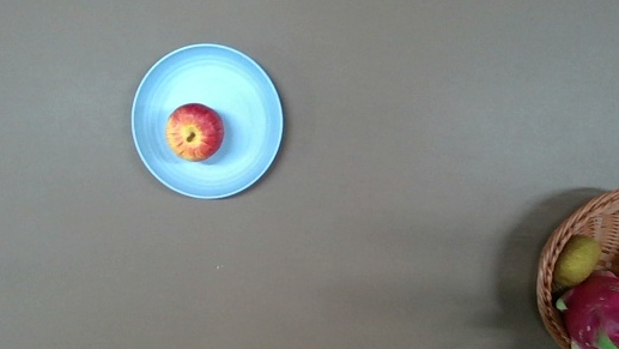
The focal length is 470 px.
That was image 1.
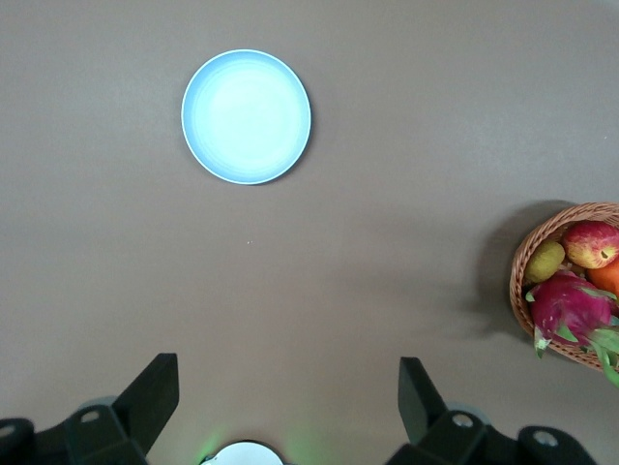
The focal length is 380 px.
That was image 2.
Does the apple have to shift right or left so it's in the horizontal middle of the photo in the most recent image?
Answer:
left
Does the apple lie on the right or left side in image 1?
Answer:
left
